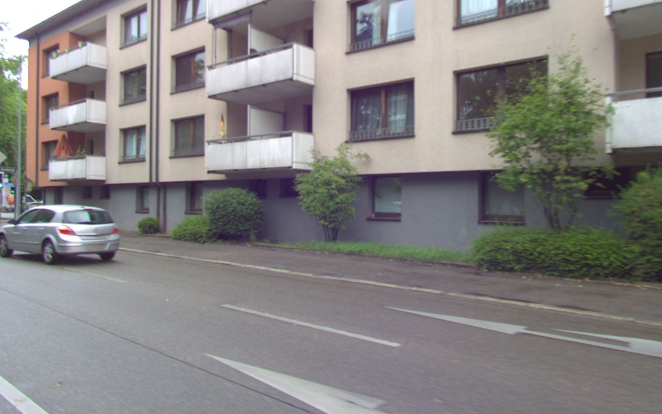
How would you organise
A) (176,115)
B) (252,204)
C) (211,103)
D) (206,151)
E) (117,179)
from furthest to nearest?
(117,179)
(176,115)
(211,103)
(206,151)
(252,204)

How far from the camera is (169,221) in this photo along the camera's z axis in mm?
21099

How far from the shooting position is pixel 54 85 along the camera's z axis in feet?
89.4

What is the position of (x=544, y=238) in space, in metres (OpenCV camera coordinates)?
(4.48, 0.63, 10.14)

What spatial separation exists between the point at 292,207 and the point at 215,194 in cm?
312

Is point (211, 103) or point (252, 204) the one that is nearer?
point (252, 204)

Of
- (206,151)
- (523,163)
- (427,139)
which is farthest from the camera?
(206,151)

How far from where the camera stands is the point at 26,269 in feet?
35.4

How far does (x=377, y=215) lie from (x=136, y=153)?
44.2ft

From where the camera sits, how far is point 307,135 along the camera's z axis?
1528cm

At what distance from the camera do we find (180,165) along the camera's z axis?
20.0m

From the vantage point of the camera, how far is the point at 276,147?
1530cm

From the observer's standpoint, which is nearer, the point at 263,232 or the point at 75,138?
the point at 263,232

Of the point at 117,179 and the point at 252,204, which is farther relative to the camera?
the point at 117,179

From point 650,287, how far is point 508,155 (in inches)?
137

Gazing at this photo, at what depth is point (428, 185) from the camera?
13.6 metres

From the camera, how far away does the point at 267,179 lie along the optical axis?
55.4 feet

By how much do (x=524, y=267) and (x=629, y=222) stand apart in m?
2.12

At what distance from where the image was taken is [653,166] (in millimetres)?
10508

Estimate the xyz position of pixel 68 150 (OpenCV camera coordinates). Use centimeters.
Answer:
(-1459, -300, 2568)

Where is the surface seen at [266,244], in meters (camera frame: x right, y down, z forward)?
(-2.17, 1.21, 15.83)

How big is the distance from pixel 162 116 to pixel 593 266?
695 inches

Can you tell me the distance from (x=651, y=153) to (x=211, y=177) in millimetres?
14379
